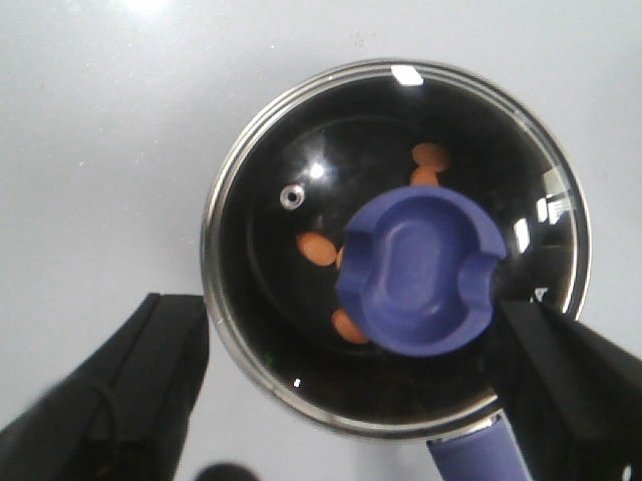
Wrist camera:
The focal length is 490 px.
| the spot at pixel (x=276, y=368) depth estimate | 0.223 meters. |
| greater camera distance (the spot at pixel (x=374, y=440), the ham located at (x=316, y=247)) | The ham located at (x=316, y=247). |
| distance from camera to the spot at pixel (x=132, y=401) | 0.070 meters. |
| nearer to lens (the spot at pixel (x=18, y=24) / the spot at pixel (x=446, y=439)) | The spot at pixel (x=446, y=439). |
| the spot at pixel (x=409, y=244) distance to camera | 0.172 meters. |
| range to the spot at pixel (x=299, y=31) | 0.296 meters. |
